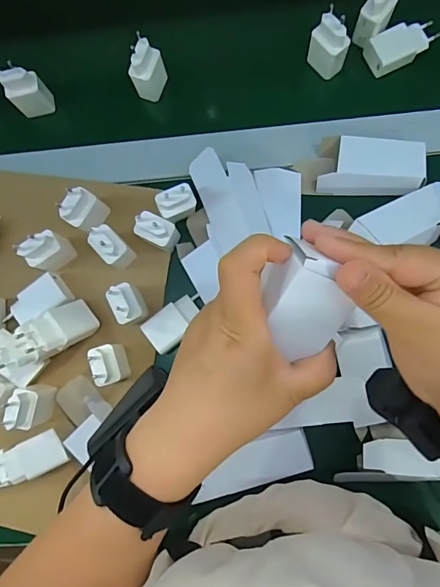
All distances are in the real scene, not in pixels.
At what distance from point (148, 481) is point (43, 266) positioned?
0.304 m

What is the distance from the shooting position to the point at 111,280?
469mm

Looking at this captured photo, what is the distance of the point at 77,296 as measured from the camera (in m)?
0.464

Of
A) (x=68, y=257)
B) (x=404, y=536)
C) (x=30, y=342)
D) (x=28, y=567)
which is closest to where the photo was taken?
(x=28, y=567)

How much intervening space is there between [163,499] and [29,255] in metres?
0.304

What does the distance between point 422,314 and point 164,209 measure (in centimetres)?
29.4

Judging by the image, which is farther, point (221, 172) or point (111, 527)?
point (221, 172)

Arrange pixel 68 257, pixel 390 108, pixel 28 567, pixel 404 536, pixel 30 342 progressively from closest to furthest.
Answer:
1. pixel 28 567
2. pixel 404 536
3. pixel 30 342
4. pixel 68 257
5. pixel 390 108

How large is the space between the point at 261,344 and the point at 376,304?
0.059 metres

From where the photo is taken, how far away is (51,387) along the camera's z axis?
45.9cm

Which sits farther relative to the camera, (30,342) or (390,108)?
(390,108)

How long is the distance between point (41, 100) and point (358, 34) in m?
0.385

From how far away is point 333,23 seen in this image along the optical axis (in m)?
0.434

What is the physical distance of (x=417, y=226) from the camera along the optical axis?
40.9 centimetres

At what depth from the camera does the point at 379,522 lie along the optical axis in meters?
0.320

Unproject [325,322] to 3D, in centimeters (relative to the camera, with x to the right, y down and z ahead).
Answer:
(5.8, 1.6, 22.3)

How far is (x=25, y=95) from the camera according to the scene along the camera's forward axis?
48.1cm

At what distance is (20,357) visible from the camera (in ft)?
1.351

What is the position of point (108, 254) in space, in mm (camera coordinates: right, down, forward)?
(-115, -40, 417)

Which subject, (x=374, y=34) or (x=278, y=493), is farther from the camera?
(x=374, y=34)

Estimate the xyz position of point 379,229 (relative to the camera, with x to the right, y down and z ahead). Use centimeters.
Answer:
(15.3, -6.2, 39.2)

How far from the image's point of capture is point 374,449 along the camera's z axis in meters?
0.396

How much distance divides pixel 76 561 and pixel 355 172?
0.420 meters
